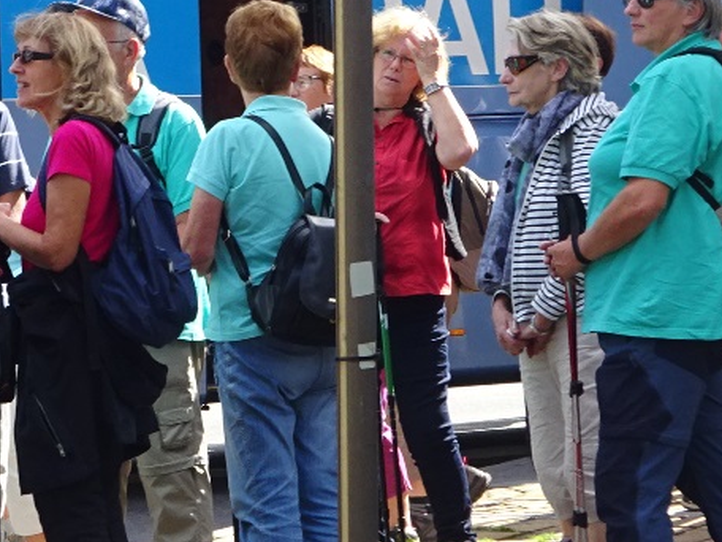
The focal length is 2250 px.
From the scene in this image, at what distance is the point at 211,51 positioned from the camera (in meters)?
11.6

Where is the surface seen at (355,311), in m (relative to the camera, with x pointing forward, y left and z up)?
(5.30, 0.01, -0.09)

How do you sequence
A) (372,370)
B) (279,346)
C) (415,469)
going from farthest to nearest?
(415,469)
(279,346)
(372,370)

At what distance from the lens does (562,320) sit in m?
6.88

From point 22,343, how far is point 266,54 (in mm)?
1154

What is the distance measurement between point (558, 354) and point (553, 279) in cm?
30

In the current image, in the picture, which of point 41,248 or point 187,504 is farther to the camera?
point 187,504

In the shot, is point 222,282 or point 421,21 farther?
point 421,21

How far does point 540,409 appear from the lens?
7161 mm

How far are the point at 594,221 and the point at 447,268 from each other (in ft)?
5.62

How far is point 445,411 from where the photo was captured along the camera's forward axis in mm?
7679

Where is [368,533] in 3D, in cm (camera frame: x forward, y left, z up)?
(529, -2, -61)

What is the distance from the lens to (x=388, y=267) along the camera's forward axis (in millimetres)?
7572

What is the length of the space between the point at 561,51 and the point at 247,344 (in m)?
1.43

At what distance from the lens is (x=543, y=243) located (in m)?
6.90

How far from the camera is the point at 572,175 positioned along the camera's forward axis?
267 inches

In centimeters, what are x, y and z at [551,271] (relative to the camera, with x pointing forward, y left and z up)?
(650, -55, 0)

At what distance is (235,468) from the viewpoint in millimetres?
6354

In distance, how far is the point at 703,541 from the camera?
28.3 ft

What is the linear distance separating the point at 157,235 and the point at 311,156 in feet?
2.21

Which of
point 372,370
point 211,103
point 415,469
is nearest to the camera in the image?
point 372,370

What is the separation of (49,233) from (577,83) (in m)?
1.98

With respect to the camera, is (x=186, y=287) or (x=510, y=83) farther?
(x=510, y=83)
